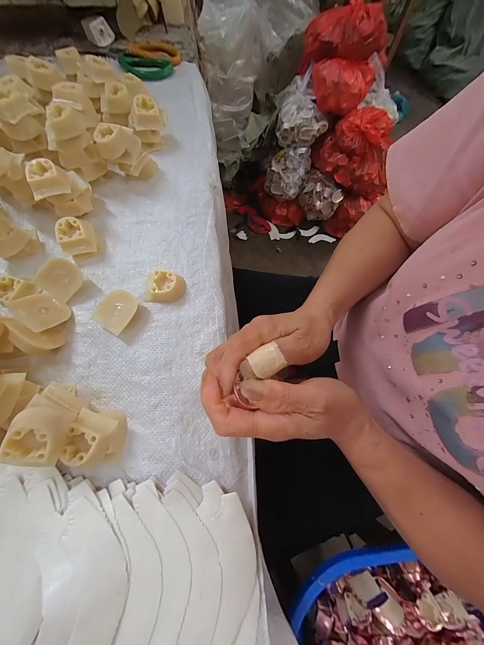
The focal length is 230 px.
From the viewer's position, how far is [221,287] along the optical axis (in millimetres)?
289

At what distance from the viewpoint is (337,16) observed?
827mm

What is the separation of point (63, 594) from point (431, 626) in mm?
434

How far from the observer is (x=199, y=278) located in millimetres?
289

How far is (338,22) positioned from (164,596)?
1.497 metres

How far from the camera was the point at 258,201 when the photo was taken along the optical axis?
1.173m

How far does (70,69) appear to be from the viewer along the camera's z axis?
0.357 m

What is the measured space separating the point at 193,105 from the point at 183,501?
544 millimetres

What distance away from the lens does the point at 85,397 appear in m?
0.241

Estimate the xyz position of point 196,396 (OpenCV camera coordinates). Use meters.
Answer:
(-0.048, 0.077, 0.242)

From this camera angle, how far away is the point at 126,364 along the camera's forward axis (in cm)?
25.3

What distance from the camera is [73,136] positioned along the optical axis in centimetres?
27.6

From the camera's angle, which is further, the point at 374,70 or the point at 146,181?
the point at 374,70

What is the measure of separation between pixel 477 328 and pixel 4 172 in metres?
0.484

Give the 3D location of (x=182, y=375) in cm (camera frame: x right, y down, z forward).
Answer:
(-6.4, 5.7, 25.0)

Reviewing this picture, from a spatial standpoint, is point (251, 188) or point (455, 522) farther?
point (251, 188)

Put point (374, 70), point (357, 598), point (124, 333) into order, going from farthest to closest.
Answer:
point (374, 70) → point (357, 598) → point (124, 333)

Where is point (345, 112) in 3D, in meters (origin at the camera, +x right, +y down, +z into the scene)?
(0.405, -0.826, 0.912)

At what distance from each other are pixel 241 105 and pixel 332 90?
0.339 m

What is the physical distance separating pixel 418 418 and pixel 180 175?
412 mm

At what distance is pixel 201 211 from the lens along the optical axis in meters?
0.321

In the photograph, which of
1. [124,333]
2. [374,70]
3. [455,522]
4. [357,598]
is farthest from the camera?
[374,70]

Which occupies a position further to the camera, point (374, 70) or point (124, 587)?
point (374, 70)
